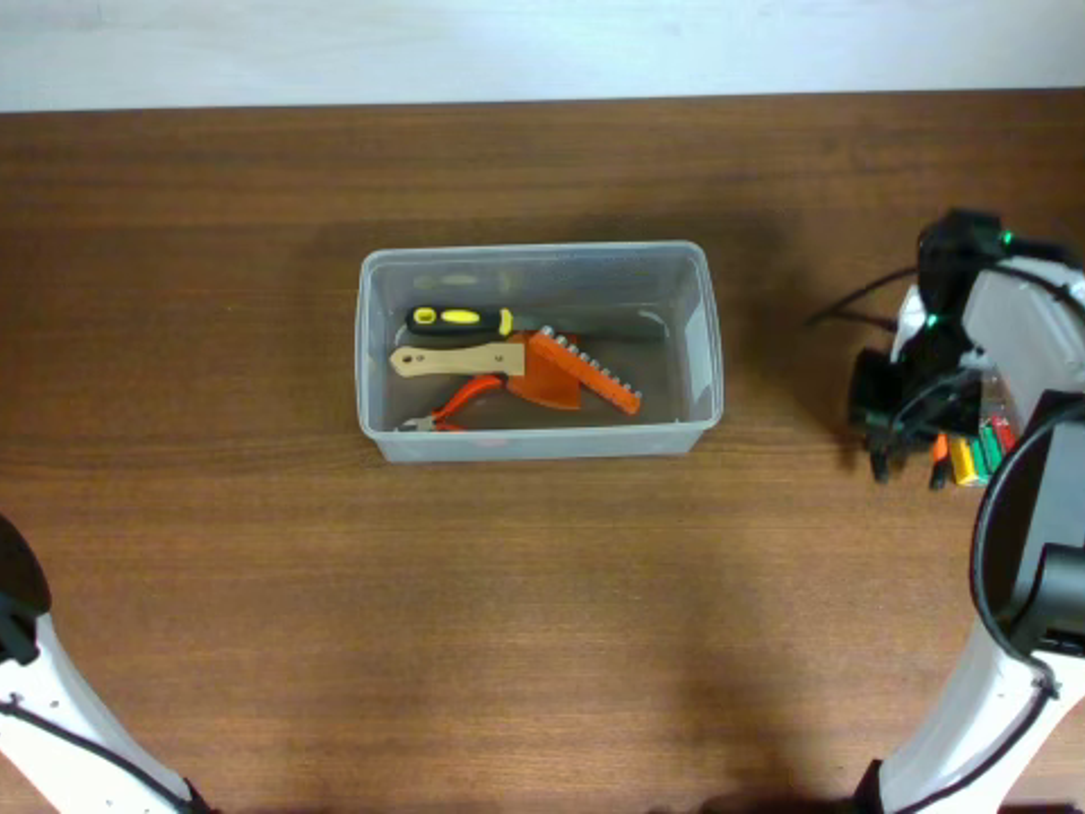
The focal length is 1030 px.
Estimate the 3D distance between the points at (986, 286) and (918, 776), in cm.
31.7
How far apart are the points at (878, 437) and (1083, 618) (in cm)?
34.6
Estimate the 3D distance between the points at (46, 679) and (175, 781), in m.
0.156
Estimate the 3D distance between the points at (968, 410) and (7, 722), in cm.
73.3
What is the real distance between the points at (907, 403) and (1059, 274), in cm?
18.7
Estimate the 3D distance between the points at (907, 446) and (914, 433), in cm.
1.3
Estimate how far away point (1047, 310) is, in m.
0.617
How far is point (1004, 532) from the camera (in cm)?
54.7
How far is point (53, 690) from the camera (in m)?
0.580
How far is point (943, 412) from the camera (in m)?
0.823
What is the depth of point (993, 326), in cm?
66.2
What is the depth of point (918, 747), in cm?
66.1
